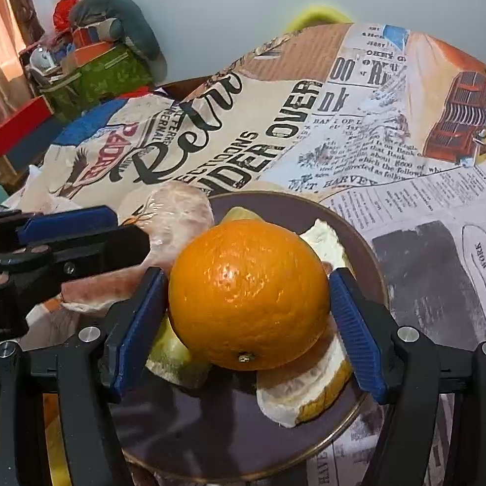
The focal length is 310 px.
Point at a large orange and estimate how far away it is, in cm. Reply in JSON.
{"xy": [247, 285], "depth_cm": 9.8}
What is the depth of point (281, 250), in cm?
10.7
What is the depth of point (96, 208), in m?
0.159
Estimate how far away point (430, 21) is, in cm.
95.8
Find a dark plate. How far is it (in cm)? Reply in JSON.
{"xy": [209, 434], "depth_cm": 11.9}
